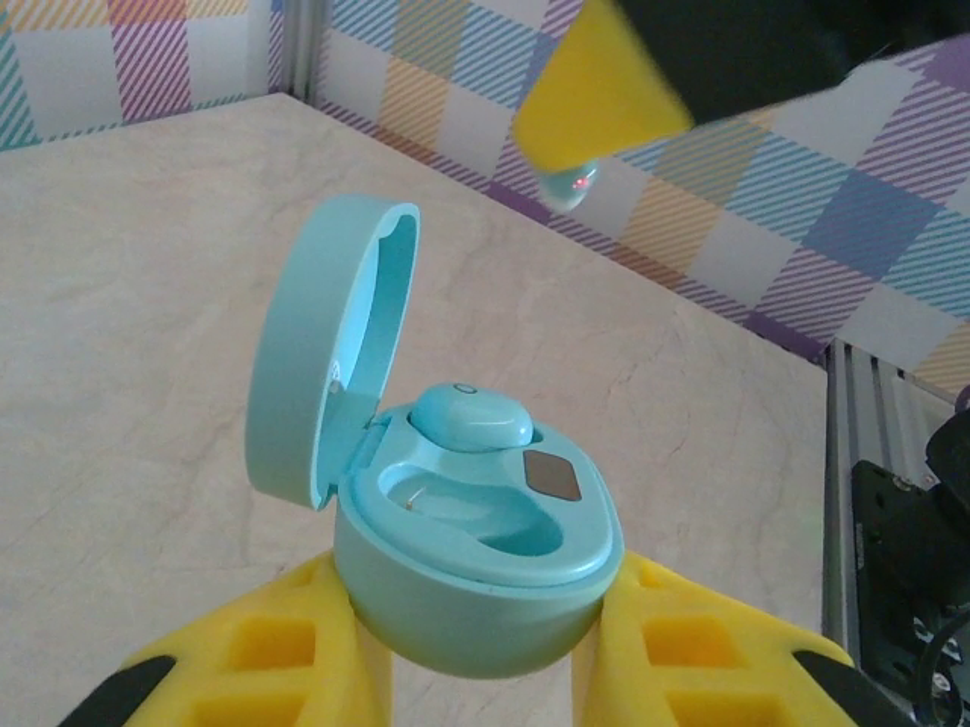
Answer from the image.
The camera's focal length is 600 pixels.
Which way the teal charging case at pixel (x=500, y=521) moves to reach the lid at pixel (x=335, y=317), left or right in the image: left.
Measured along the camera's axes, the move that sends the earbud at pixel (x=463, y=417) to where the lid at pixel (x=335, y=317) is comes to 14 millimeters left, 14 millimeters up and 28 millimeters back.
Vertical direction of the teal charging case at pixel (x=500, y=521) from the lid in the frame: down
